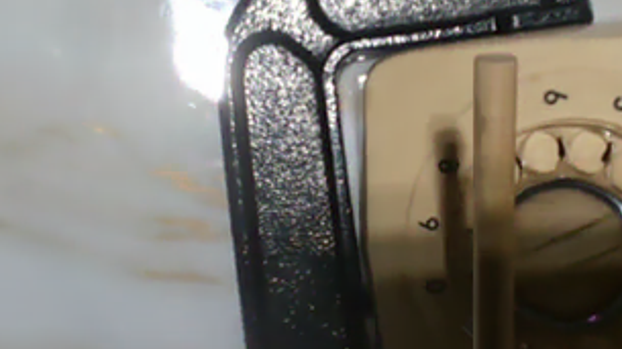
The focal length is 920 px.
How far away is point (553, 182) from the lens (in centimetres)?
27.7

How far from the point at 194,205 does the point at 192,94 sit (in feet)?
0.138

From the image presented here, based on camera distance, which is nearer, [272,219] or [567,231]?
[567,231]

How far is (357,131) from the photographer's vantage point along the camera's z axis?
1.118 feet

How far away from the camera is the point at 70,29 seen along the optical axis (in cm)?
35.2

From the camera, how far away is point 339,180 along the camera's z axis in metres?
0.344

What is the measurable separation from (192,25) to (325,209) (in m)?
0.086

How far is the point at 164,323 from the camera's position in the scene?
1.173ft

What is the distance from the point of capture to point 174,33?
1.159 ft

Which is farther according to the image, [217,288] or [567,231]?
[217,288]

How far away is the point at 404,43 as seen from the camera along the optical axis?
342 mm

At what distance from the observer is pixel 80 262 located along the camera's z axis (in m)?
0.356

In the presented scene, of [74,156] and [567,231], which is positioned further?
[74,156]

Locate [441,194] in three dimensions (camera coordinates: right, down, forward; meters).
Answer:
(0.043, 0.007, 0.301)

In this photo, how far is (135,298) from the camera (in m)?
0.357

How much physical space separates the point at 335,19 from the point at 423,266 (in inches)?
3.89

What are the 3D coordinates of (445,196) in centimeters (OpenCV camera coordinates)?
(4.4, 0.7, 30.0)

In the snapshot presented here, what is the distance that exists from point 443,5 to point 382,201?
80 mm

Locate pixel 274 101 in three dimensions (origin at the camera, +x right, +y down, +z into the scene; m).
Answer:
(-0.014, -0.027, 0.345)

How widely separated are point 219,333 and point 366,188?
8.7 cm

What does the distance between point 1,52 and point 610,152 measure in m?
0.223
